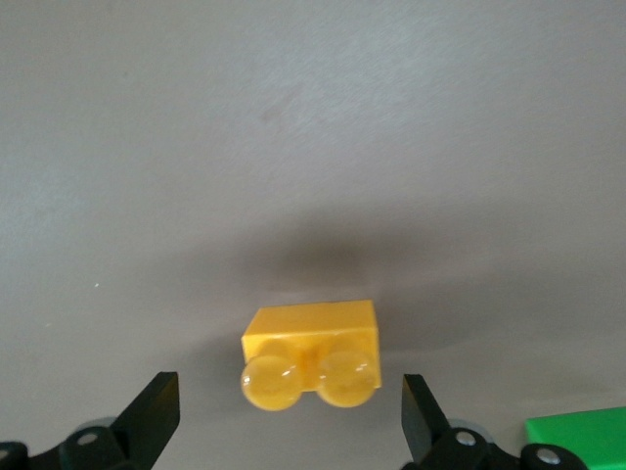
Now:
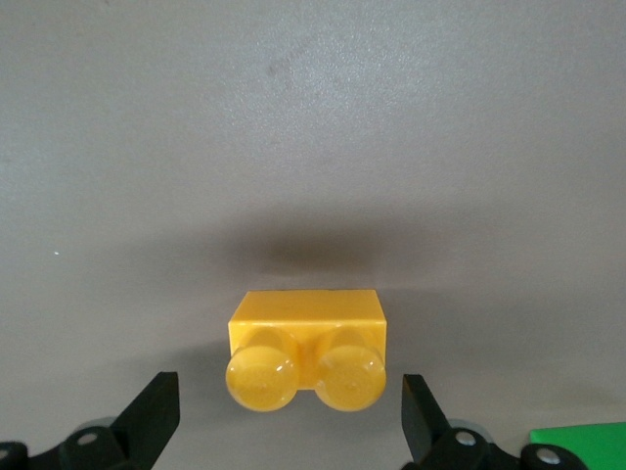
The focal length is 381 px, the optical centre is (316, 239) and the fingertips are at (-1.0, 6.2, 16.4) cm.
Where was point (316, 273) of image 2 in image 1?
[318, 288]
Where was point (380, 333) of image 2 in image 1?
[373, 338]
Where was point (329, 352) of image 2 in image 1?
[327, 357]
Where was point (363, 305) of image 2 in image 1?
[359, 314]
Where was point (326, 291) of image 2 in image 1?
[327, 304]
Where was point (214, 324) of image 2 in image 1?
[232, 336]
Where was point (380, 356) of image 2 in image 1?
[373, 359]
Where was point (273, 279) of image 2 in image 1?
[280, 295]
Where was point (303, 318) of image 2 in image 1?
[306, 329]
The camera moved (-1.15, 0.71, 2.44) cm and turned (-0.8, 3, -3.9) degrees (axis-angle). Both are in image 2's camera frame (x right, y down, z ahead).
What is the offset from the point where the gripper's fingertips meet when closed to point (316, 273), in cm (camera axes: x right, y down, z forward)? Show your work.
Match in image 1: (318, 288)
Lens distortion: small
Without the rotation = (318, 288) rotated by (0.8, -3, 3.9) degrees = (295, 282)
Shift in x = 295 - 316 = -21 px
Pixels from centre = 295 - 316 = -21 px
Depth = (focal length · move right - pixels from centre · move ahead) / shift = (381 · (-1.15) - (-21) · 2.44) / (-21) = (-438.15 - (-51.24)) / (-21) = -386.91 / (-21) = 18.4 cm
Right of the camera = (x - centre x) · depth / focal length = (316 - 316) · 18.4 / 381 = 0.0 cm
Down from the camera = (y - centre y) · depth / focal length = (273 - 239) · 18.4 / 381 = 1.6 cm
Offset = (right, down, depth) - fingertips = (0.0, 1.6, 18.4) - (-1.0, 6.2, 16.4) = (1.0, -4.6, 2.0) cm
Between the fingers? no
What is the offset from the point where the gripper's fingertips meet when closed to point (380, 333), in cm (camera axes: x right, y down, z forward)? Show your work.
Match in image 1: (373, 338)
Lens distortion: small
Without the rotation = (373, 338) rotated by (0.8, -3, 3.9) degrees = (346, 335)
Shift in x = 346 - 380 = -34 px
Pixels from centre = 346 - 316 = 30 px
Depth = (focal length · move right - pixels from centre · move ahead) / shift = (381 · (-1.15) - 30 · 2.44) / (-34) = (-438.15 - 73.2) / (-34) = -511.35 / (-34) = 15.0 cm
Right of the camera = (x - centre x) · depth / focal length = (380 - 316) · 15.0 / 381 = 2.5 cm
Down from the camera = (y - centre y) · depth / focal length = (333 - 239) · 15.0 / 381 = 3.7 cm
Offset = (right, down, depth) - fingertips = (2.5, 3.7, 15.0) - (-1.0, 6.2, 16.4) = (3.5, -2.5, -1.4) cm
Between the fingers? no
